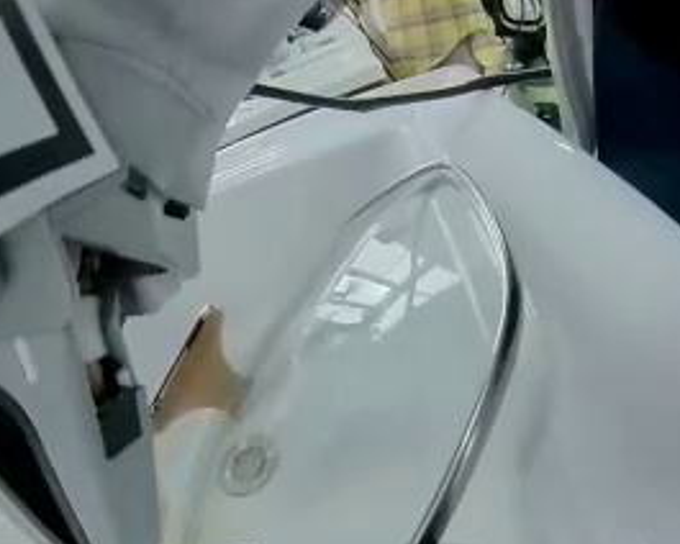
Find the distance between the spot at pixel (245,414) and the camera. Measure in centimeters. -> 34.0 centimeters
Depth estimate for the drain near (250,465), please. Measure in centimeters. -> 29.3 centimeters
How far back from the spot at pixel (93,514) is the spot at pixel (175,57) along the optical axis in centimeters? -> 3.5 centimeters
